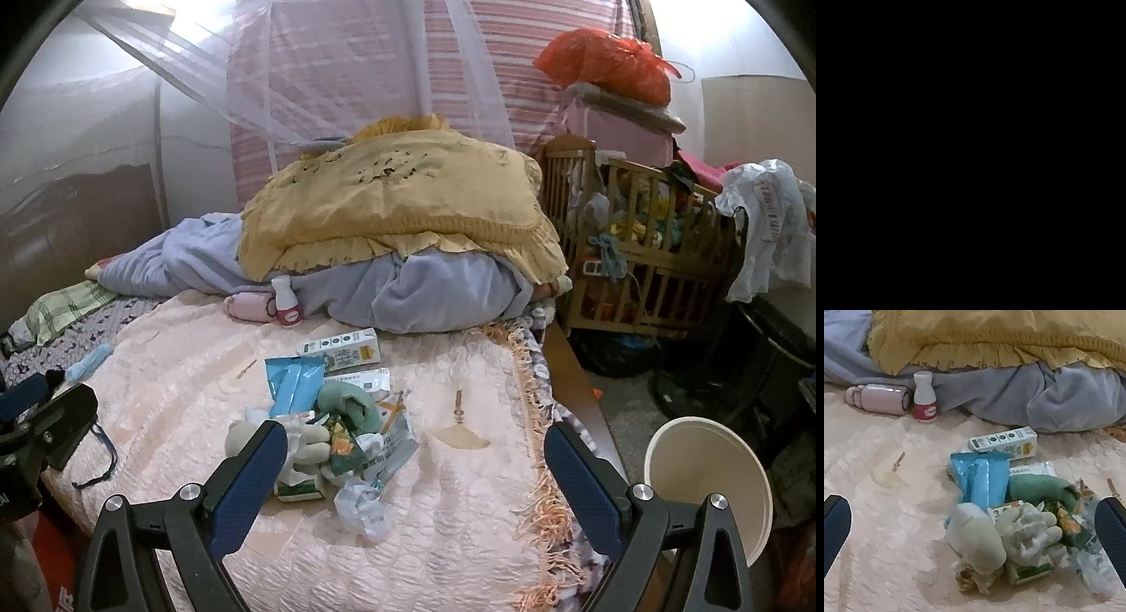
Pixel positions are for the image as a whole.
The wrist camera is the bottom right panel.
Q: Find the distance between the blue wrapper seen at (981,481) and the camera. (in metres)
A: 0.410 metres
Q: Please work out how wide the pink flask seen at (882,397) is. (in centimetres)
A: 6.7 centimetres
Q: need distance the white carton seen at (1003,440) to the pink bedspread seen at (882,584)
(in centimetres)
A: 30.7 centimetres
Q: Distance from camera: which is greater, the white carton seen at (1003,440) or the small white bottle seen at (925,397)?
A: The small white bottle
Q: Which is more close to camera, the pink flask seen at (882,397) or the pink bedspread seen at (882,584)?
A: The pink bedspread
